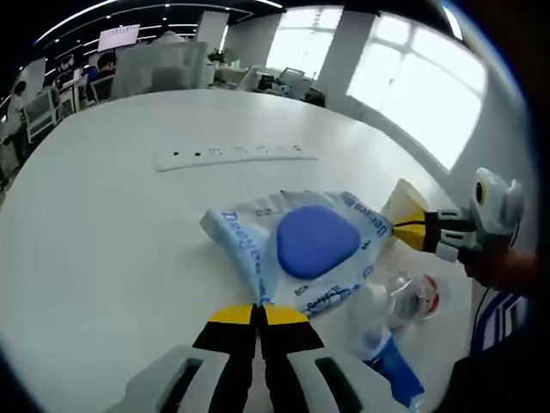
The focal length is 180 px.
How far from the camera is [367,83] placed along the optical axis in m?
1.736

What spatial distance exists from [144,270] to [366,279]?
0.715 feet

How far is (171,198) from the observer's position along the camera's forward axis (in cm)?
18.8

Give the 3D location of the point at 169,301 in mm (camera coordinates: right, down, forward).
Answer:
(-79, 68, 120)

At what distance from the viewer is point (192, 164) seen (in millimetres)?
233

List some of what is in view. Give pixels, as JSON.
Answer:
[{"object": "round worktop", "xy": [103, 224]}]

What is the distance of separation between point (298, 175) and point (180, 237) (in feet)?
0.610

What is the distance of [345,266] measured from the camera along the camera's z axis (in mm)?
165

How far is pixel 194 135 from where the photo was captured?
0.290m

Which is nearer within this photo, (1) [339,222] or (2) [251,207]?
(2) [251,207]

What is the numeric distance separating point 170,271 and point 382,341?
0.613 ft

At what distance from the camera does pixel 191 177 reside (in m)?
0.216

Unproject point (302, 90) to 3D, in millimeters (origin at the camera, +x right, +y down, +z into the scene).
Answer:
(453, -1601, 1873)

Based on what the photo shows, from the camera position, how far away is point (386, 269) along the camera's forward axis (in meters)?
0.185

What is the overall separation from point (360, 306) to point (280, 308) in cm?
10.1

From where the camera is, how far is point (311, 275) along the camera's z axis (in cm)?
14.6

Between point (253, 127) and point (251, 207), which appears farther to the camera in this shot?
point (253, 127)

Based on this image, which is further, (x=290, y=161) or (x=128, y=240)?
(x=290, y=161)
